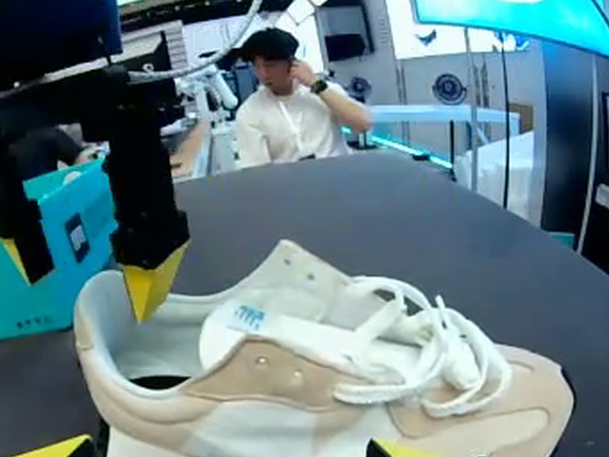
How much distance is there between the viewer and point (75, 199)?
1.397ft

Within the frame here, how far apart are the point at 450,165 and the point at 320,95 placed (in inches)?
112.80

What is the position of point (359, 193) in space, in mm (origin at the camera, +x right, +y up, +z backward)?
(101, 65, -684)

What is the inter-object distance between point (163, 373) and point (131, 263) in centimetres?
10.2

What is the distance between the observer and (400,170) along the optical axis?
838 mm

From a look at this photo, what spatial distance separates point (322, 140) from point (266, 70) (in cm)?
36.4

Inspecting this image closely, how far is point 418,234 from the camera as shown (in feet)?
1.633

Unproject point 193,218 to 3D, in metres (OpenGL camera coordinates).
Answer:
(-0.191, 0.020, -0.640)

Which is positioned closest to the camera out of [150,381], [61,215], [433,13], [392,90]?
[150,381]

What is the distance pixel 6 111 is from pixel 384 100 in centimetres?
561.4

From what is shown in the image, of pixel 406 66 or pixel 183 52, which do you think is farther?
pixel 183 52

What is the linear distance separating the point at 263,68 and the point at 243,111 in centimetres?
21.3

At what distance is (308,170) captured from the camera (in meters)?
0.886

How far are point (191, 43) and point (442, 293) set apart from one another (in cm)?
734.6

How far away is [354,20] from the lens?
5.506 m

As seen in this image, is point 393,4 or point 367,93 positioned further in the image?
point 367,93

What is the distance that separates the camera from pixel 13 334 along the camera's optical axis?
32.4 centimetres

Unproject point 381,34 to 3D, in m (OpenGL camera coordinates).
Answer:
(1.219, 2.857, -4.966)

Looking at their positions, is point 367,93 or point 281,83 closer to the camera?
point 281,83

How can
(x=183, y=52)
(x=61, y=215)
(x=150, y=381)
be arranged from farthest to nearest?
(x=183, y=52) > (x=61, y=215) > (x=150, y=381)

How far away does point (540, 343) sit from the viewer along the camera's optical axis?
27.5 centimetres

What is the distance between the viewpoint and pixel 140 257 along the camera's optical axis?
14.0 centimetres

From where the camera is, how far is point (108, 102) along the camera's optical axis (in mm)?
120
